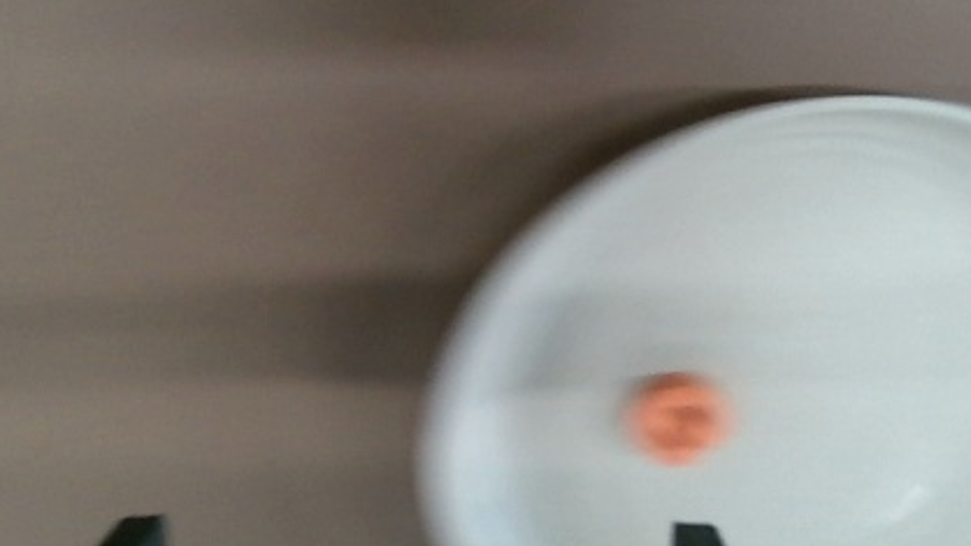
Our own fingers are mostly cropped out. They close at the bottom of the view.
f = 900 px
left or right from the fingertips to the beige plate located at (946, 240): right
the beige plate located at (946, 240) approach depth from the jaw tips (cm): 8
